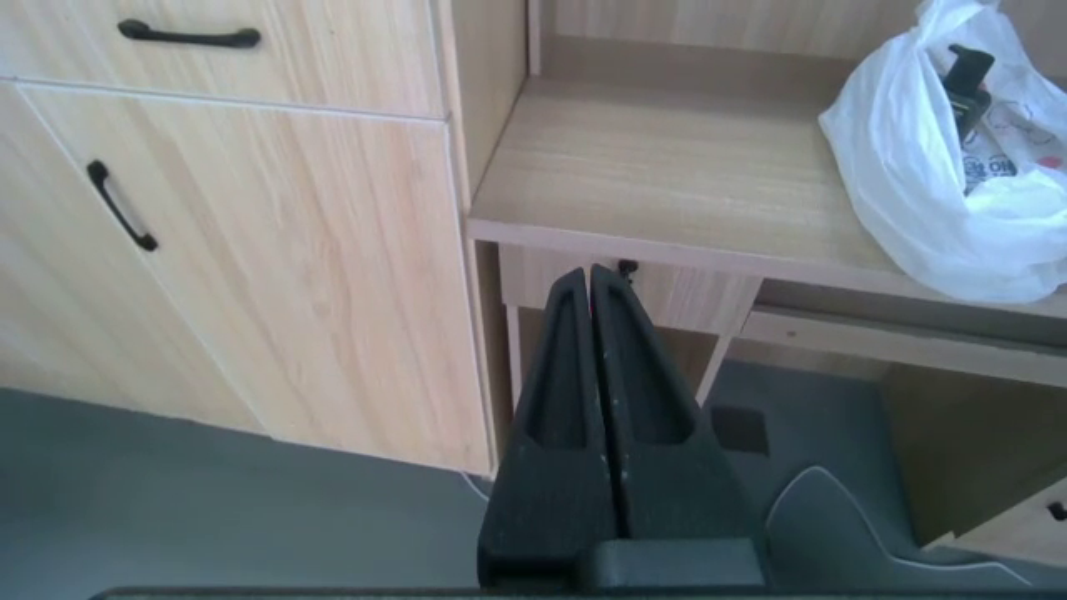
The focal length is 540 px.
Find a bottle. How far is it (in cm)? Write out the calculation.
Pixel: (969, 99)
Edge pixels: (962, 139), (970, 49)
Size in pixels = sqrt((970 - 962)^2 + (139 - 49)^2) = 90 px
True size ≈ 8.2 cm
Distance = focal length * true size / size in pixels = 540 * 8.2 / 90 = 49.2 cm
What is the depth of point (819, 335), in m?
0.591
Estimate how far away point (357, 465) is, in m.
1.029
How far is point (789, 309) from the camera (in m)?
0.586
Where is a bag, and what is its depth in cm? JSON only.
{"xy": [961, 207], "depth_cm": 42.6}
